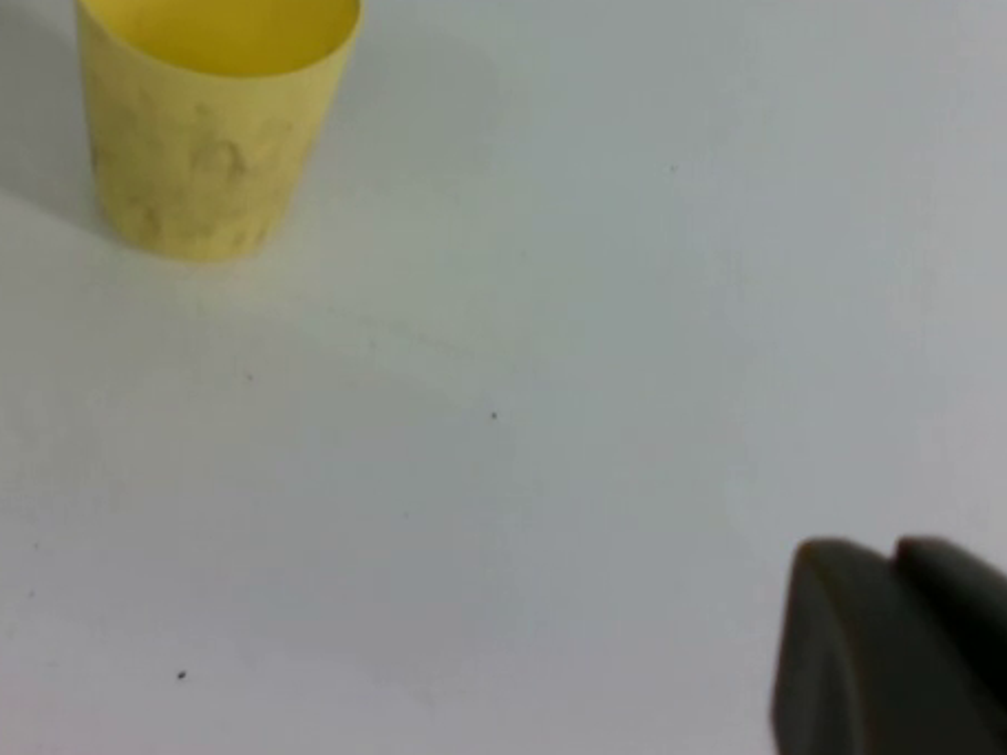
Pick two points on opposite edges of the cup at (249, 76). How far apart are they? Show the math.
Real span ≈ 6.7 cm
Edges: (82, 76), (341, 76)
Span in pixels = 341 − 82 = 259 px
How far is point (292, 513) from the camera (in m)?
0.350
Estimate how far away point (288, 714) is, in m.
0.317
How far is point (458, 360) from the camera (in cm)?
39.2
